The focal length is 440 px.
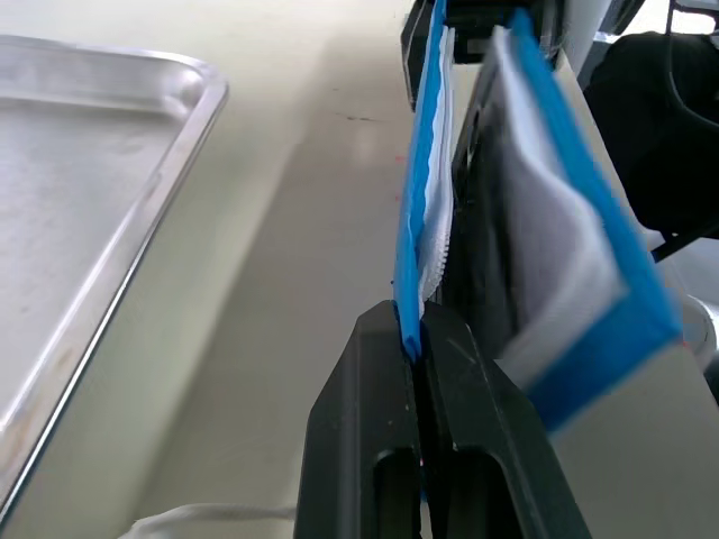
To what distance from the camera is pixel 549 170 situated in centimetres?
10.0

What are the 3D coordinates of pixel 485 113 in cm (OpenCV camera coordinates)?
(4.3, -5.2, 15.0)

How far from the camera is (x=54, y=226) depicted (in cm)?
19.5

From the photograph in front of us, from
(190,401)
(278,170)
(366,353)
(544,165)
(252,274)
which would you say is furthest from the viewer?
(278,170)

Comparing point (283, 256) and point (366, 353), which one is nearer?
point (366, 353)

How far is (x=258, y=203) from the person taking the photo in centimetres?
21.2

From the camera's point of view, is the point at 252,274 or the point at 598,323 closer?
the point at 598,323

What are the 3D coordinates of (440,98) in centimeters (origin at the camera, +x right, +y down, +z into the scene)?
(2.2, -4.5, 11.6)

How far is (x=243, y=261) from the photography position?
0.186 meters

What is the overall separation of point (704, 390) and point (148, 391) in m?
0.196

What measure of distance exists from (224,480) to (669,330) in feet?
0.389

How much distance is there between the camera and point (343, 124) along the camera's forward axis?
266 mm

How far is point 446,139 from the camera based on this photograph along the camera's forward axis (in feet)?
0.358

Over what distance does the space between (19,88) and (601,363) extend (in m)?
0.338

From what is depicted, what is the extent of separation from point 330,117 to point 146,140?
0.347 ft

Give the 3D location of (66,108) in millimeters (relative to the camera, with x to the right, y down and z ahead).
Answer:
(-174, -96, 262)

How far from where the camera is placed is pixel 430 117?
109mm

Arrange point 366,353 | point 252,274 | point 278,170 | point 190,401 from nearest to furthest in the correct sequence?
point 366,353
point 190,401
point 252,274
point 278,170

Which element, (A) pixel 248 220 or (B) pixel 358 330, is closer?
(B) pixel 358 330

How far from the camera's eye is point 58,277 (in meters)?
0.175

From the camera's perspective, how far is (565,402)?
0.086m

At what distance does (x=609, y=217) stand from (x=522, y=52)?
9.3 cm

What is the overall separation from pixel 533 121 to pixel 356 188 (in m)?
0.116
